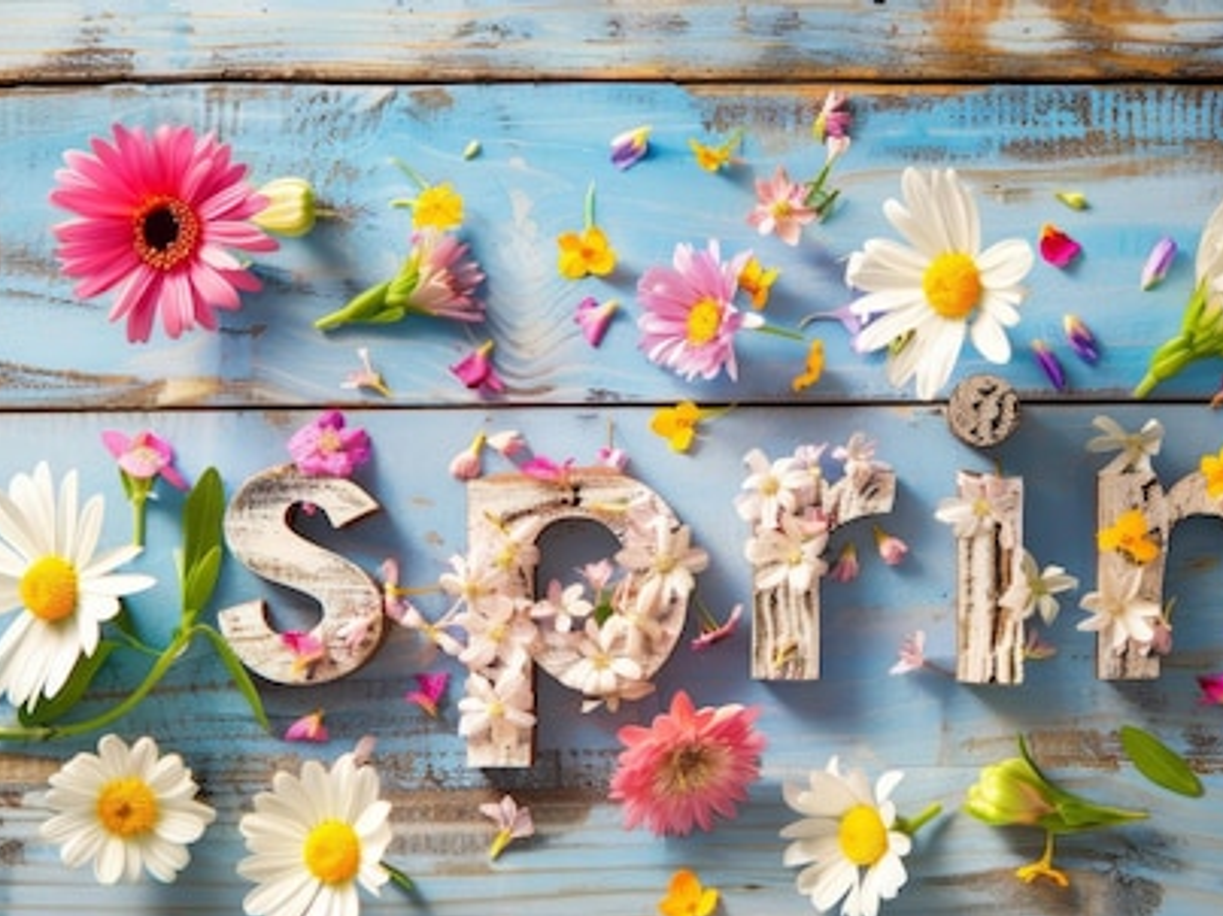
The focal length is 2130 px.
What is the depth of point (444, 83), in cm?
63.1
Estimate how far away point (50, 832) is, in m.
0.609
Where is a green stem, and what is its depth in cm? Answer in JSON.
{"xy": [95, 720], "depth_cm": 62.3}
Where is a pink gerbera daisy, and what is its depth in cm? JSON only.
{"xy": [159, 229], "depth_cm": 61.0}
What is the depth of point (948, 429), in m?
0.629
